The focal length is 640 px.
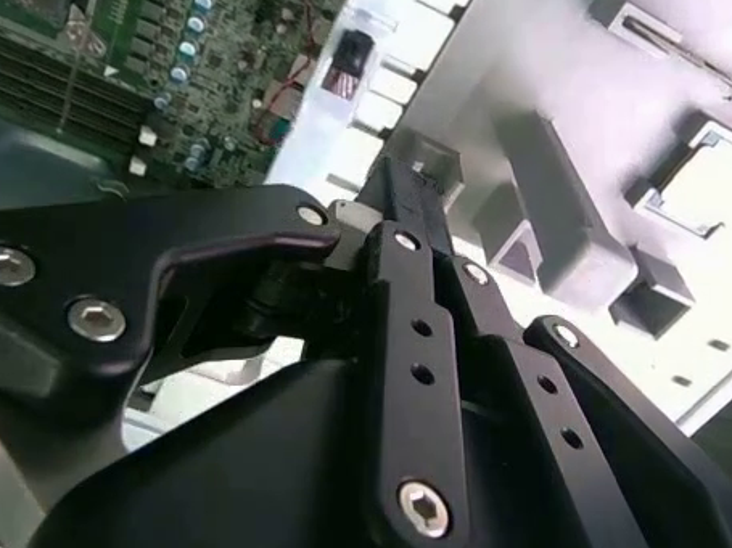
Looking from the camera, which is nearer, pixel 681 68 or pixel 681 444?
pixel 681 444

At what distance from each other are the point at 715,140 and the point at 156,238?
1.147ft

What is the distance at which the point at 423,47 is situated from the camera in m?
0.340

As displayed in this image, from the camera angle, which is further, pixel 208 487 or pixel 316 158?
pixel 316 158

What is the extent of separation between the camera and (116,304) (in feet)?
0.249

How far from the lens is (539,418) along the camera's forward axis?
8.7 cm

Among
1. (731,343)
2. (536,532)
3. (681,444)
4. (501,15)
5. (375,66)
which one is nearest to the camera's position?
(536,532)

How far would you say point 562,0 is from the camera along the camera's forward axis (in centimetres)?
32.0

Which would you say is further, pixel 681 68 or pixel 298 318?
pixel 681 68

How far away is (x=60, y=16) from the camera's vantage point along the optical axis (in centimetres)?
31.3

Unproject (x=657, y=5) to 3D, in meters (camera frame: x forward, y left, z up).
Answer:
(0.319, -0.150, 0.139)

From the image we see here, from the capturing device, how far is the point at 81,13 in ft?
1.027

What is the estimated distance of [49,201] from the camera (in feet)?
1.067

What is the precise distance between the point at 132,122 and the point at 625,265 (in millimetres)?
264

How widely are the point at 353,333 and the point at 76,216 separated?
46mm

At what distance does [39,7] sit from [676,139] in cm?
35.4

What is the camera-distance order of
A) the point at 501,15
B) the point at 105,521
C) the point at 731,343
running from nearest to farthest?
the point at 105,521
the point at 501,15
the point at 731,343

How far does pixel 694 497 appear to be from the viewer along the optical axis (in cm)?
9.3

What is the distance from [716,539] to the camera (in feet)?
0.285

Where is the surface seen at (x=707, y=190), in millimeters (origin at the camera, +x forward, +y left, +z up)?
(365, -196, 48)

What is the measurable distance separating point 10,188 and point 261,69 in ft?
0.467

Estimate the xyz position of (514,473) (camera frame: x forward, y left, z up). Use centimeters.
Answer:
(8.7, -2.0, -2.6)

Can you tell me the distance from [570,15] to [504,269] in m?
0.144
